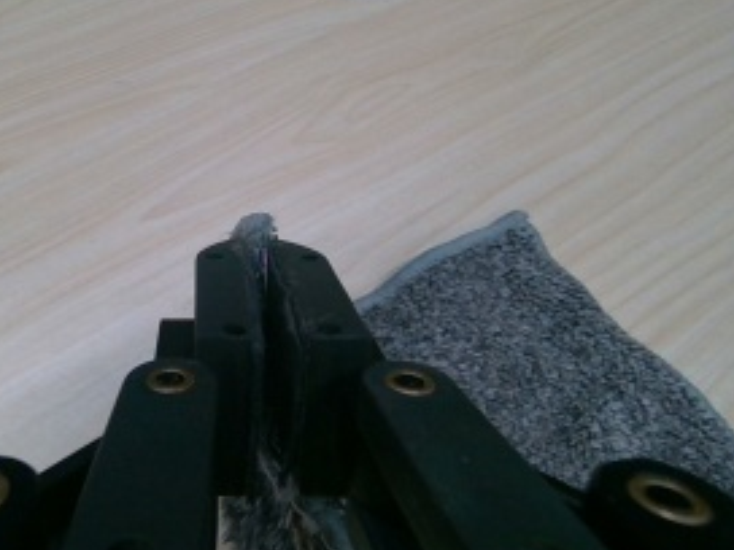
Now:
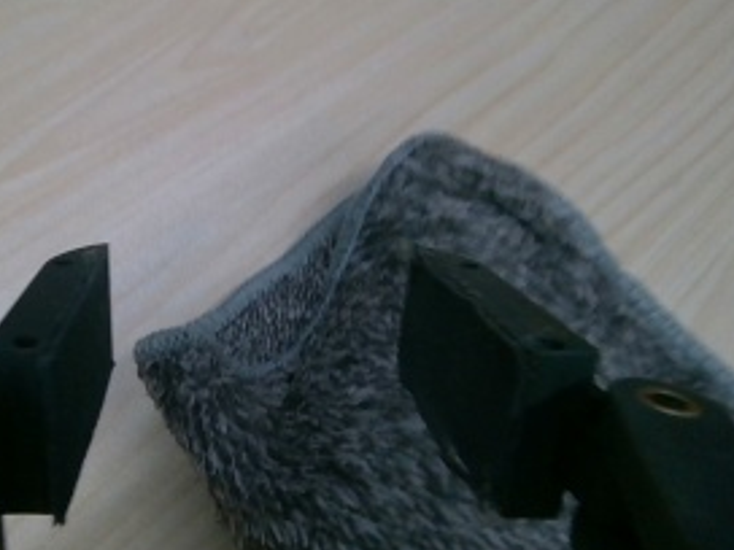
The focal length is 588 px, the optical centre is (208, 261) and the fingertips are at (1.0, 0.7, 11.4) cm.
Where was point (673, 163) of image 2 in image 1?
[724, 249]
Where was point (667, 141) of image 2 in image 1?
[720, 231]
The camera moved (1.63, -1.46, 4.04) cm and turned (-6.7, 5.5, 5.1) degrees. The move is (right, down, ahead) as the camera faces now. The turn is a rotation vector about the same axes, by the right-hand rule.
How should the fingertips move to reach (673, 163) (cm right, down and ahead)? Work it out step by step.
Same point in image 1: (724, 249)
Lens distortion: small
Without the rotation = (724, 249) rotated by (6.7, -5.5, -5.1) degrees = (632, 142)
Disparity in x = 632 - 673 = -41 px
Pixels from centre = 632 - 208 = 424 px
Depth = (focal length * move right - pixels from centre * move ahead) / disparity = (588 * 1.63 - 424 * 4.04) / (-41) = (958.44 - 1712.96) / (-41) = -754.52 / (-41) = 18.4 cm
Right of the camera ~ 14.8 cm
Down from the camera ~ -3.1 cm
Offset = (right, down, depth) - fingertips = (14.8, -3.1, 18.4) - (1.0, 0.7, 11.4) = (13.8, -3.8, 7.0) cm
Would closing now pinch that exact spot? no
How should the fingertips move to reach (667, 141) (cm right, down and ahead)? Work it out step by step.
Same point in image 1: (720, 231)
Lens distortion: small
Without the rotation = (720, 231) rotated by (6.7, -5.5, -5.1) degrees = (628, 125)
Disparity in x = 628 - 667 = -39 px
Pixels from centre = 628 - 208 = 420 px
Depth = (focal length * move right - pixels from centre * move ahead) / disparity = (588 * 1.63 - 420 * 4.04) / (-39) = (958.44 - 1696.8) / (-39) = -738.36 / (-39) = 18.9 cm
Right of the camera ~ 14.9 cm
Down from the camera ~ -3.9 cm
Offset = (right, down, depth) - fingertips = (14.9, -3.9, 18.9) - (1.0, 0.7, 11.4) = (13.9, -4.6, 7.5) cm
Would closing now pinch that exact spot? no
